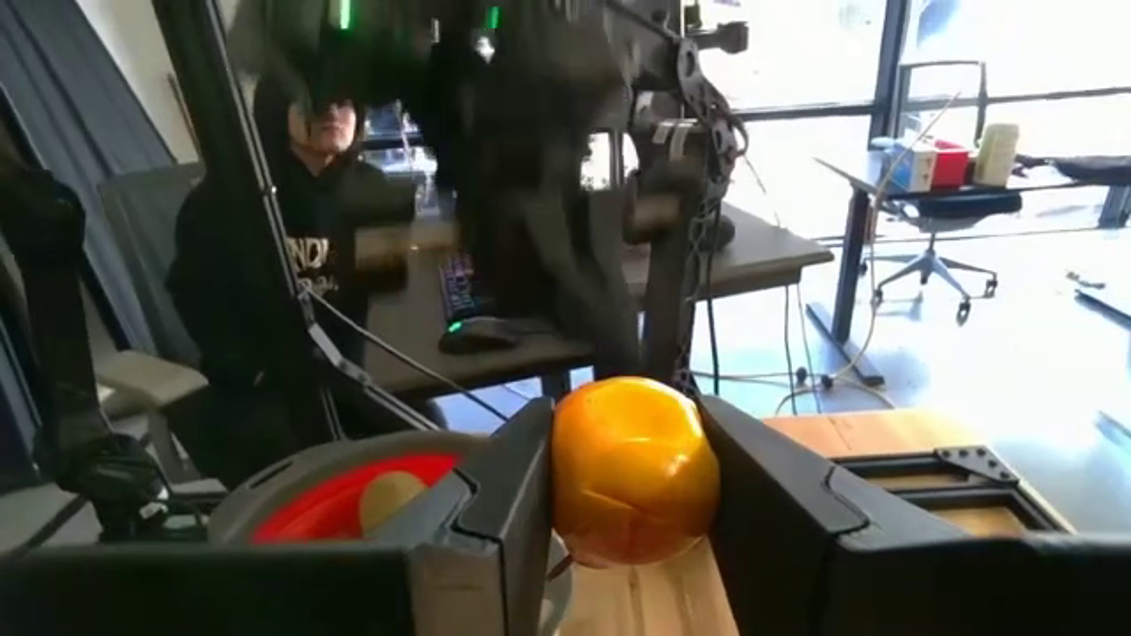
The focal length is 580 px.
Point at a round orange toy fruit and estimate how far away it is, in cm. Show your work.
Location: (633, 460)
Edge pixels: (632, 378), (638, 564)
Size in the image = sqrt((638 - 632)**2 + (564 - 378)**2) = 186 px
Real size ~ 2.8 cm
Distance from the camera = focal length * real size / size in the image = 580 * 2.8 / 186 = 8.7 cm
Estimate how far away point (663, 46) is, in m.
0.43
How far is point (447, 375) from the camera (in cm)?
83.2
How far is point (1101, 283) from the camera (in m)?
2.98
